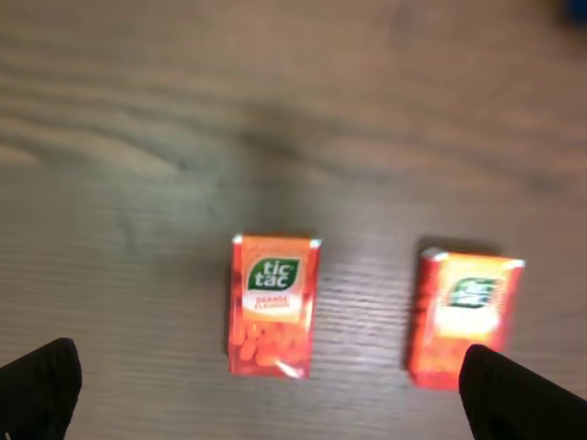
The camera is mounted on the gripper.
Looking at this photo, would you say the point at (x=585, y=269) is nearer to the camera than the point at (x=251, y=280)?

No.

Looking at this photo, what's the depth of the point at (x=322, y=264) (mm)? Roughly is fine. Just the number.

182

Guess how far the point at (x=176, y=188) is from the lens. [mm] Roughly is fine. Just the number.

172

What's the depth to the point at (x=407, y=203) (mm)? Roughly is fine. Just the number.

182

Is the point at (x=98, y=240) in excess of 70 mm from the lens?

Yes.

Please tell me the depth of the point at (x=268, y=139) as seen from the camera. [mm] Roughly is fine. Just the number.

173

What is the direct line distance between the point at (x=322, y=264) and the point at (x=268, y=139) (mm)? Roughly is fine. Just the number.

61

